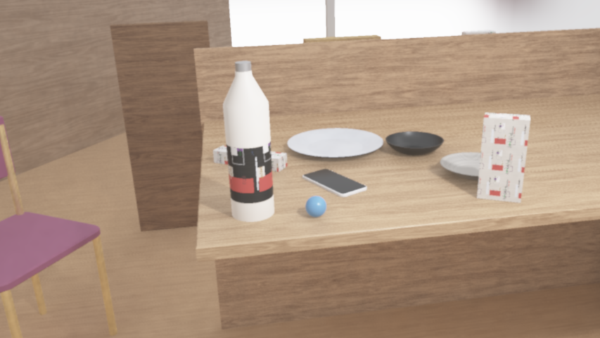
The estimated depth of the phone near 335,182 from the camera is 1.2 m.
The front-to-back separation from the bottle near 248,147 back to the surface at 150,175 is 1.8 m.
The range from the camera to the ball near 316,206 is 1.1 m.
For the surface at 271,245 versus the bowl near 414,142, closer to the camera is the surface at 271,245.
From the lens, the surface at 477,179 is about 1.2 m away.
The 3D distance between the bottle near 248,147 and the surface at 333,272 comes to 1.2 m.
